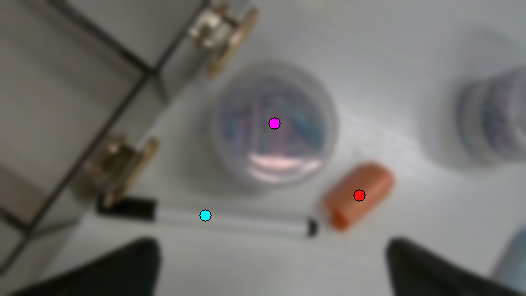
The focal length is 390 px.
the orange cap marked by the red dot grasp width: 2.5 centimeters
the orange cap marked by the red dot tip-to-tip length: 4.4 centimeters
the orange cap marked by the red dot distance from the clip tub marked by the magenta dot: 6.8 centimeters
